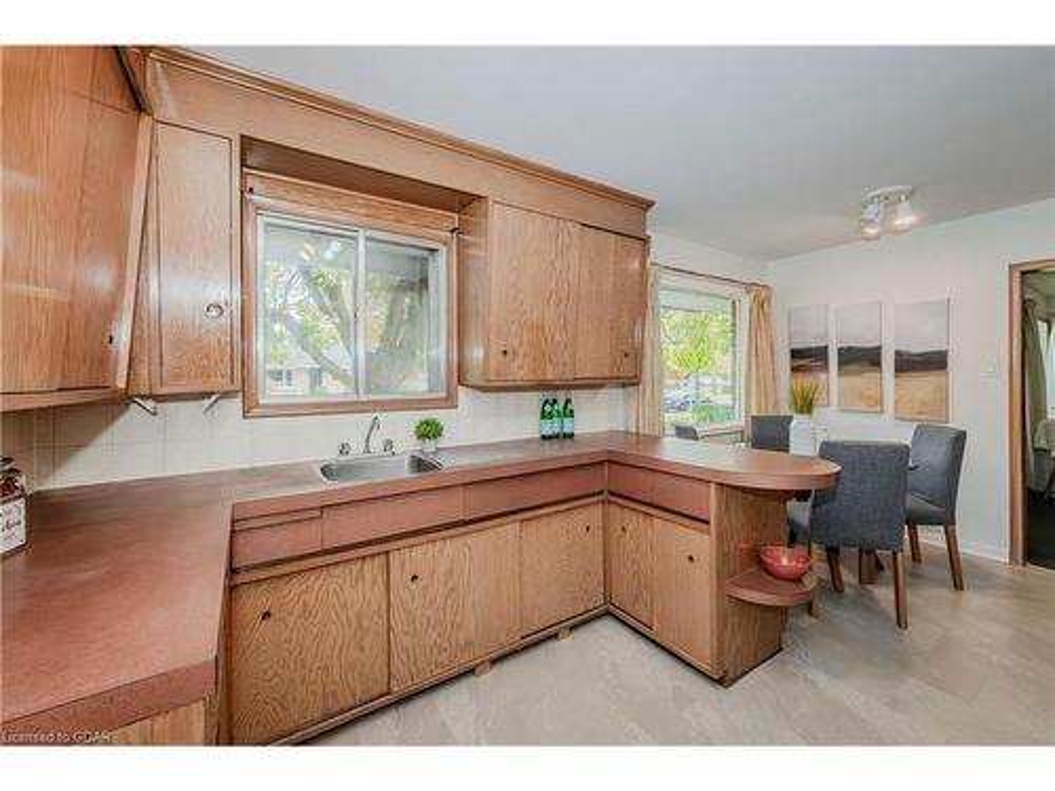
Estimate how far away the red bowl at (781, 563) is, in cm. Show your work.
Endpoints: (759, 561), (811, 563)
Actual size: about 22.0 cm
Size in pixels = sqrt((811 - 759)^2 + (563 - 561)^2) = 52 px
Focal length: about 430 px
Distance from the camera = focal length * actual size / size in pixels = 430 * 22.0 / 52 = 181.9 cm
